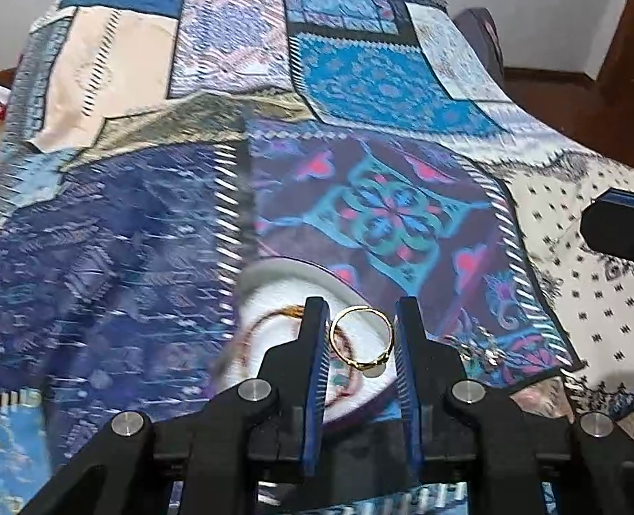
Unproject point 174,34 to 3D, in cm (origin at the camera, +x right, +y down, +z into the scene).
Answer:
(-22.4, -32.5, 54.2)

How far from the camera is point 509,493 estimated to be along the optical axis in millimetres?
54

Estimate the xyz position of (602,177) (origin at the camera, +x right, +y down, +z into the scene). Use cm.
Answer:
(27.0, -7.0, 32.7)

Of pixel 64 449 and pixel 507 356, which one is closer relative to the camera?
pixel 64 449

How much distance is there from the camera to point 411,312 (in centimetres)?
11.3

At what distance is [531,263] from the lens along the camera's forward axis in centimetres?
29.7

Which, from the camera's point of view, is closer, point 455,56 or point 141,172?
point 141,172

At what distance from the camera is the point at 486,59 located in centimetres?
133.8

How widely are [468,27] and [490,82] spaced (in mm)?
967

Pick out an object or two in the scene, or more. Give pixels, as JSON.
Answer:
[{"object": "gold ring", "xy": [360, 338]}, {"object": "red-and-gold bangle", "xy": [271, 321]}]

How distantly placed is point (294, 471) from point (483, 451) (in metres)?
0.035

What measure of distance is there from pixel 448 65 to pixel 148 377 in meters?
0.643

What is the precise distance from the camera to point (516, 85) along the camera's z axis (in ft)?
5.648

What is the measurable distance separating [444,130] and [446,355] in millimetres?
443

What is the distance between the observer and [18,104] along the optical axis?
1.336ft

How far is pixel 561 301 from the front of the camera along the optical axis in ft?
0.916

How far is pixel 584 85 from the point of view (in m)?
1.796

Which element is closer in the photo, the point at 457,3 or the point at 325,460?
the point at 325,460
